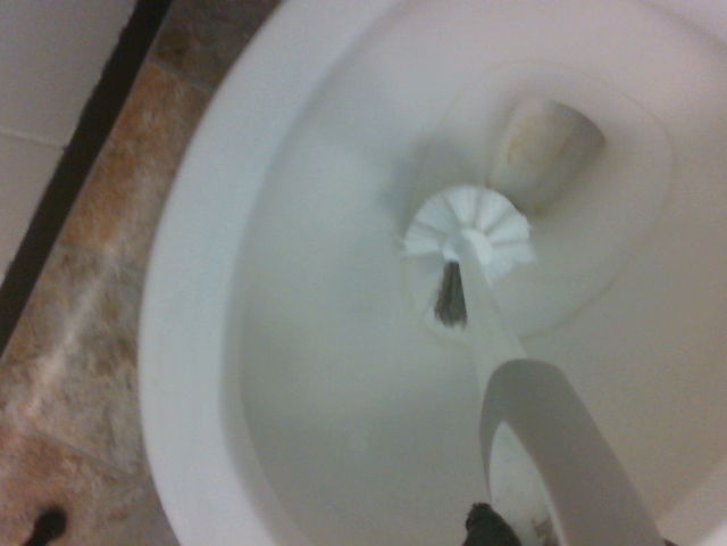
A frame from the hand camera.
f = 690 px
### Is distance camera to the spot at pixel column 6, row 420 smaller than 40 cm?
Nope

